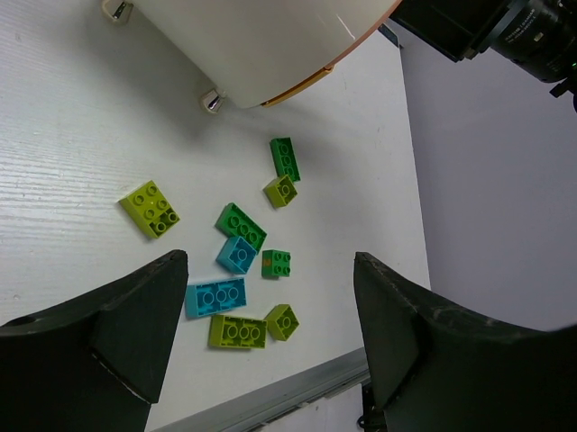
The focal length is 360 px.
Is the yellow-green brick at pixel (281, 191) inside 500 mm of the manipulator's finger tips? -> yep
Is the green brick at pixel (147, 206) inside 400 mm of the manipulator's finger tips? -> yep
